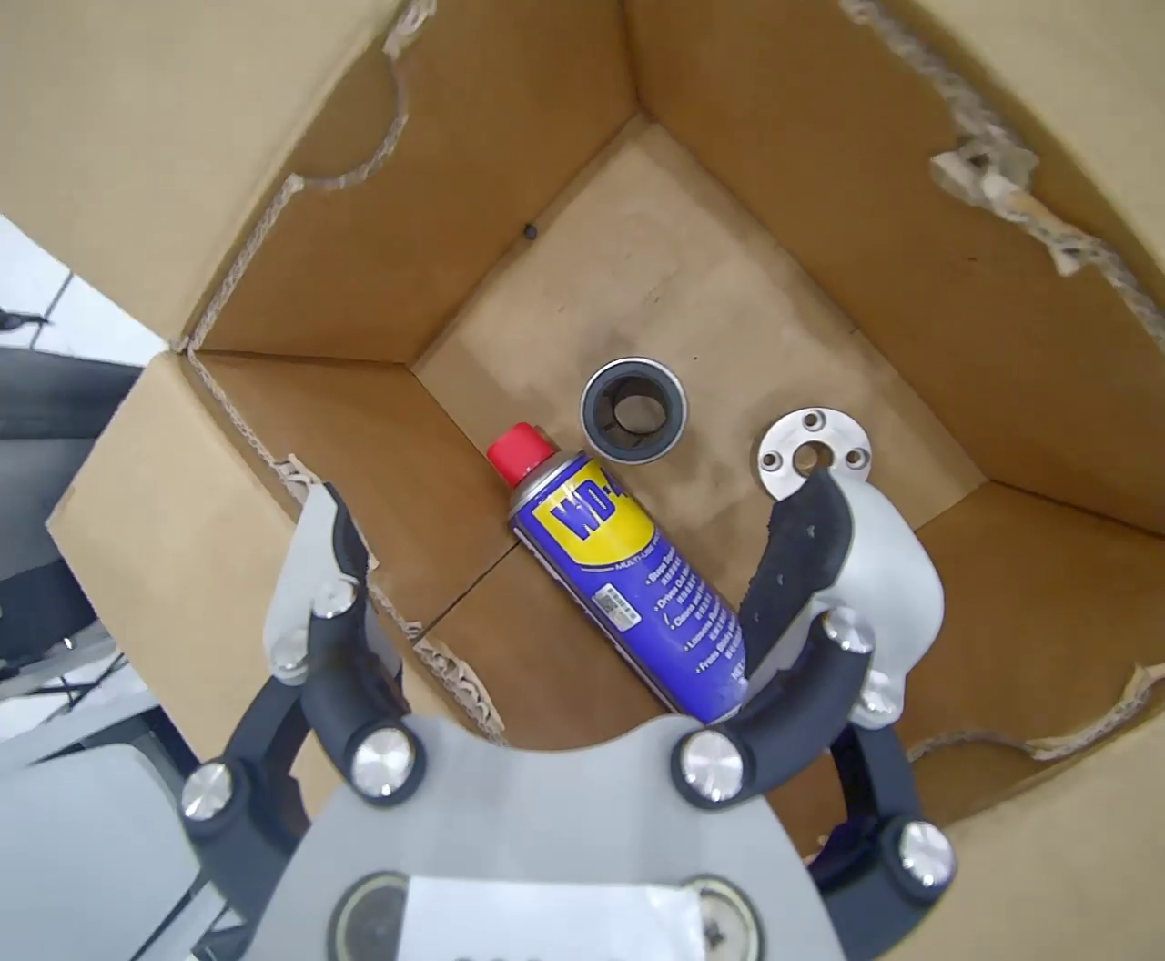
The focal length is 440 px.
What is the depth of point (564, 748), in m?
0.18
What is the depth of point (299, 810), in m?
0.07
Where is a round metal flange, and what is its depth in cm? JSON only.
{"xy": [815, 455], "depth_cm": 24.0}
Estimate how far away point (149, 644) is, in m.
0.18
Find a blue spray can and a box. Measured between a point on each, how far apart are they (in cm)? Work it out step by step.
Blue spray can: at (628, 582), depth ≈ 22.7 cm
Box: at (774, 136), depth ≈ 16.5 cm
Difference in the image plane ≈ 20.0 cm
Depth difference = 22.7 - 16.5 = 6.2 cm
Distance = sqrt(difference in the image plane^2 + depth difference^2) = sqrt(20.0^2 + 6.2^2) = 20.9 cm
